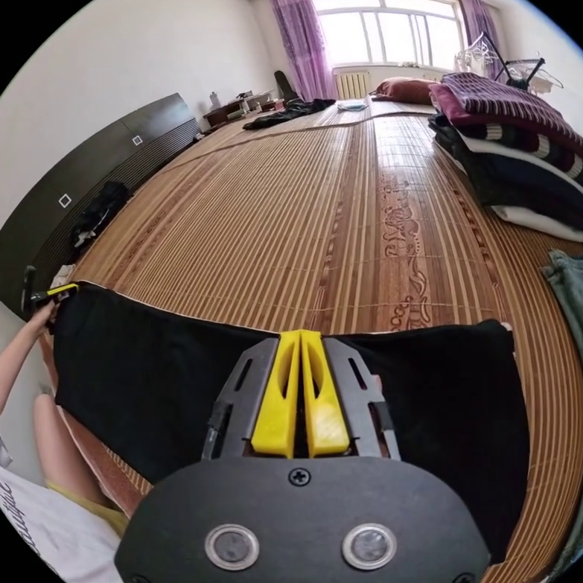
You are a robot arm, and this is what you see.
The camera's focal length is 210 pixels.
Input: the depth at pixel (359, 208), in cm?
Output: The camera is 39.2 cm from pixel (359, 208).
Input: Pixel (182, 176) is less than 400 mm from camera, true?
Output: No.
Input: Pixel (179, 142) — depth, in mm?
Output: About 1997 mm from the camera.
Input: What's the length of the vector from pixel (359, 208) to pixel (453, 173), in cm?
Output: They're about 29.1 cm apart.
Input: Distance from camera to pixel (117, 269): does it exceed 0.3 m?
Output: Yes.
